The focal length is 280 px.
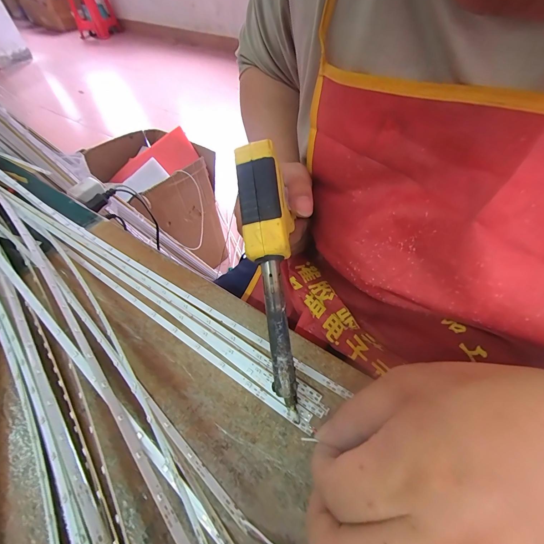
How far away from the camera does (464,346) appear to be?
22.2 cm

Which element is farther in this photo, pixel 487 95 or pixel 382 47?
pixel 382 47

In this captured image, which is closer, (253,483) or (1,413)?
(253,483)

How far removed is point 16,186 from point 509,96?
1.467 ft

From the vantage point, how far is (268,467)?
0.561 ft

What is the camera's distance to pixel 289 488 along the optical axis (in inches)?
6.50

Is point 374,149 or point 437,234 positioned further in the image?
point 374,149

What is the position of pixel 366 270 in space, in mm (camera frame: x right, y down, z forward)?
(69, -1, 203)

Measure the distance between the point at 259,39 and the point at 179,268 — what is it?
0.28 meters

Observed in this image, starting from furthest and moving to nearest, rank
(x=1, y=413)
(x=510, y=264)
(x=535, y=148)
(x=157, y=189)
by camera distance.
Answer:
(x=157, y=189) → (x=1, y=413) → (x=510, y=264) → (x=535, y=148)

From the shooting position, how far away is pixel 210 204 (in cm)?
99.9

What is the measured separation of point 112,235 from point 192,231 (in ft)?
2.23

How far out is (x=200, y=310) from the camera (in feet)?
0.77

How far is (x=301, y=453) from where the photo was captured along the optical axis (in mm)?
175

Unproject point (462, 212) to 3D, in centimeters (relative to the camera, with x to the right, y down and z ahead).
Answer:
(11.0, -3.5, 16.2)

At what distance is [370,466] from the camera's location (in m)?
0.12

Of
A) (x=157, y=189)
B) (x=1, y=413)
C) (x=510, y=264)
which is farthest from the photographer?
(x=157, y=189)

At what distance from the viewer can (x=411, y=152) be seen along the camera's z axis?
19.1 cm

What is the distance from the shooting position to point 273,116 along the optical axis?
1.109 feet

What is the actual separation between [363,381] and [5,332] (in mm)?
274

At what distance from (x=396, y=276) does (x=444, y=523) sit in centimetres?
13.2

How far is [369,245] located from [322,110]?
121mm

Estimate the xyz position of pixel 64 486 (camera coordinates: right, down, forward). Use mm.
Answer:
(-116, 119, 156)
